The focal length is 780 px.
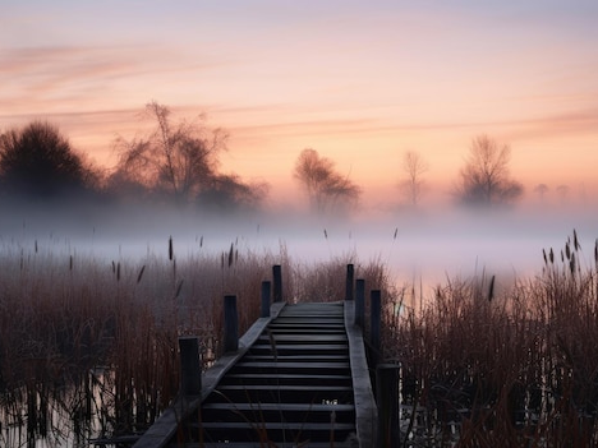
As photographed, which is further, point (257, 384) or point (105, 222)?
point (105, 222)

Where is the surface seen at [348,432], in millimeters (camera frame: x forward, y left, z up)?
(5241, -332, -1404)

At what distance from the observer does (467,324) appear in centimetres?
823

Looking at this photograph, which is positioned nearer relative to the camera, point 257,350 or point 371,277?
point 257,350

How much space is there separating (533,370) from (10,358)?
18.8 feet

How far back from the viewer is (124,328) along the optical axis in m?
7.49

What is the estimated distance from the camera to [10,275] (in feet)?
46.6

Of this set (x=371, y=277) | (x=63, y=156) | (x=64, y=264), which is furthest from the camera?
(x=63, y=156)

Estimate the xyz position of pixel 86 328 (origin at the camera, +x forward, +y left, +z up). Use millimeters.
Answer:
(11364, 3065, -1511)

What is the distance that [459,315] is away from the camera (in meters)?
8.68

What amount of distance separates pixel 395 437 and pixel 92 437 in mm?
3703

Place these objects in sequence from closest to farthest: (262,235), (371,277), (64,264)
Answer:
(371,277) → (64,264) → (262,235)

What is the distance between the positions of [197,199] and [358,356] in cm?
3189

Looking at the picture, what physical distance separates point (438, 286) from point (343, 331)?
4.35 ft

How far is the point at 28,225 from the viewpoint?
1430 inches

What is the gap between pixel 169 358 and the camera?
6689 mm

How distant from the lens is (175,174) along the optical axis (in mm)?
37858

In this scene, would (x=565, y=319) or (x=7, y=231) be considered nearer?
(x=565, y=319)

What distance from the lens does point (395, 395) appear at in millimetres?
3974

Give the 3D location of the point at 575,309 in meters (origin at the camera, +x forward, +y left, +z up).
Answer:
(8.29, -2.98, -0.92)

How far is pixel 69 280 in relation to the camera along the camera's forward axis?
12.6m

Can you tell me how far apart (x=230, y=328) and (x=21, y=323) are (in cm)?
398

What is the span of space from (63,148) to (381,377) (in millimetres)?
32583
